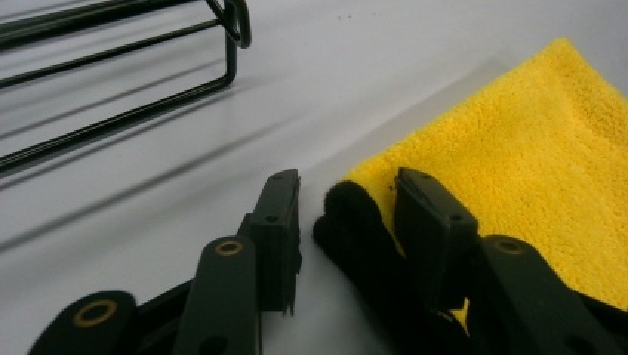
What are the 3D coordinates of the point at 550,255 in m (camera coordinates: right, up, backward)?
(0.071, -0.023, -0.096)

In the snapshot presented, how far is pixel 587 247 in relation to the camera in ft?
0.334

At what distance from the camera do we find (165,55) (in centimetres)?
13.4

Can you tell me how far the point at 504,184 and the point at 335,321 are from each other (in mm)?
70

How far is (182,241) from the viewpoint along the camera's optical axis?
10.3 centimetres

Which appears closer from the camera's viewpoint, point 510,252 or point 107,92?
point 510,252

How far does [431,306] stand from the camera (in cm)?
7.5

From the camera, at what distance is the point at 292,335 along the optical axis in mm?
97

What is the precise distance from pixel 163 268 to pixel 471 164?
4.01 inches

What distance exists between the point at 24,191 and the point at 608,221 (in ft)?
0.674

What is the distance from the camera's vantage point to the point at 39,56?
0.402ft

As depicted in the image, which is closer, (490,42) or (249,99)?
(249,99)

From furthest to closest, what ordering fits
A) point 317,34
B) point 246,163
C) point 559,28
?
point 559,28
point 317,34
point 246,163

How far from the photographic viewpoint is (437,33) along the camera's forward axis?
0.173m

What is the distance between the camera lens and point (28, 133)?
4.29 inches

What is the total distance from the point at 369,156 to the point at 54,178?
4.37 inches

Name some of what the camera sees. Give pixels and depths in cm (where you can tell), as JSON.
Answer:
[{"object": "folded yellow cloth", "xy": [520, 164], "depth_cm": 11.9}, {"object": "black wire basket", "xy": [111, 122]}]

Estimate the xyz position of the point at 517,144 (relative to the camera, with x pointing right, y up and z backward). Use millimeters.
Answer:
(78, 13, -122)
